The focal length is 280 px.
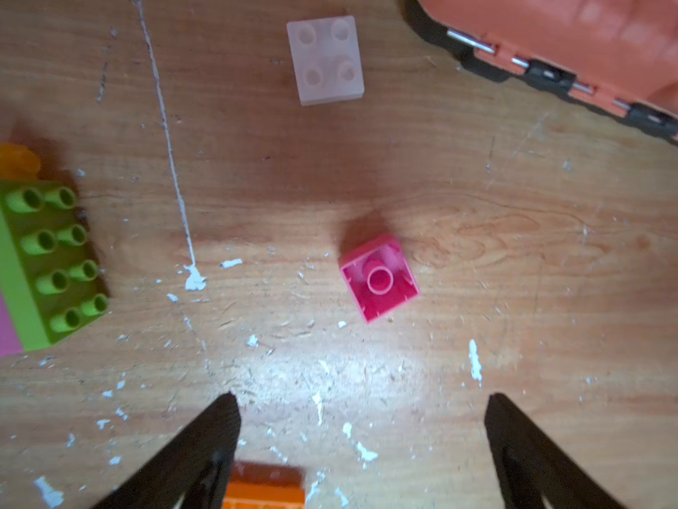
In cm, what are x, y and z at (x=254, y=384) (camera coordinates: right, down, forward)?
(-4.8, 7.0, 17.1)

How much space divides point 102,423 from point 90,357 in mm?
37

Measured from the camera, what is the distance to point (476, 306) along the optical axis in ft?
0.57

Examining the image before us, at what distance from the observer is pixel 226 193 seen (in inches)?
5.93

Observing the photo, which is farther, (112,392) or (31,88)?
(112,392)

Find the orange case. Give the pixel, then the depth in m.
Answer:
(609, 58), 0.105 m

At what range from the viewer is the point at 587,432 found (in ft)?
0.65

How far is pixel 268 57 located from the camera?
0.459 ft

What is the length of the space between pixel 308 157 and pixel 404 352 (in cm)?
12.1

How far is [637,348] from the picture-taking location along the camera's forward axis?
189mm

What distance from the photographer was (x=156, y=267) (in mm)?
155

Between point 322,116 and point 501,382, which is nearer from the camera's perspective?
point 322,116

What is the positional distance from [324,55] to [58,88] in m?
0.12

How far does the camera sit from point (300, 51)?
0.13 m

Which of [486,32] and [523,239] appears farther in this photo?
[523,239]

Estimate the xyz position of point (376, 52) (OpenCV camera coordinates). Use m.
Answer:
(0.019, -0.097, 0.143)

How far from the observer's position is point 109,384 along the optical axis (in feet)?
0.54

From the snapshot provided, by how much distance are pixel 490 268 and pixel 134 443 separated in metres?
0.23
